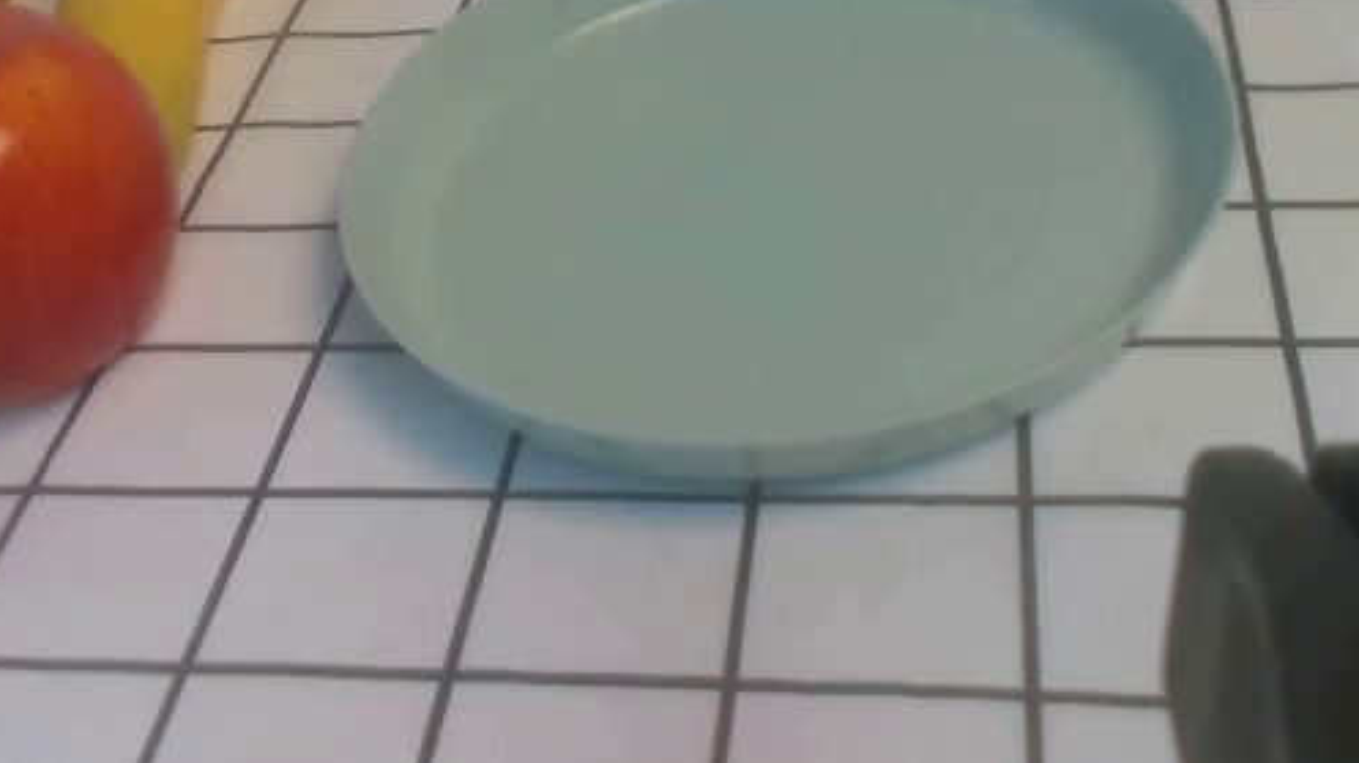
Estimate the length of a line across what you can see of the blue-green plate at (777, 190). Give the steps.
True size ~ 18.6 cm
Opposite edges: (342, 228), (1232, 147)
Size in pixels = sqrt((1232 - 342)**2 + (228 - 147)**2) = 894 px
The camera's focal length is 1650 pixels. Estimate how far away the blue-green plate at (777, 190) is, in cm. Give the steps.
Distance = focal length * true size / size in pixels = 1650 * 18.6 / 894 = 34.3 cm
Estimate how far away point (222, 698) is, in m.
0.287
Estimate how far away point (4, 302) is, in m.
0.313
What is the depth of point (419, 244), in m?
0.369
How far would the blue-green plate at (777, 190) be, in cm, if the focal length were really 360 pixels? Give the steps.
Distance = focal length * true size / size in pixels = 360 * 18.6 / 894 = 7.5 cm
